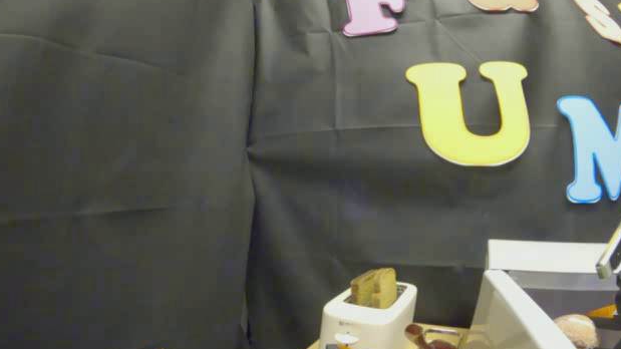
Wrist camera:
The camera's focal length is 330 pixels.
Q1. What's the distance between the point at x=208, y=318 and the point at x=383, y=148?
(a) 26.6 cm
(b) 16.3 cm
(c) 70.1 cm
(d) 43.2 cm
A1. (c)

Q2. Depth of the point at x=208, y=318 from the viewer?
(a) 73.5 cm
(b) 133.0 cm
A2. (a)

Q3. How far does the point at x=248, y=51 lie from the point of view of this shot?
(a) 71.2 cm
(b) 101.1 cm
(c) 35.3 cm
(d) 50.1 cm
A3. (b)

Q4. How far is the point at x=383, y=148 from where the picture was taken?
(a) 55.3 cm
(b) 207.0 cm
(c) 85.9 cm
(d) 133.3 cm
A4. (c)

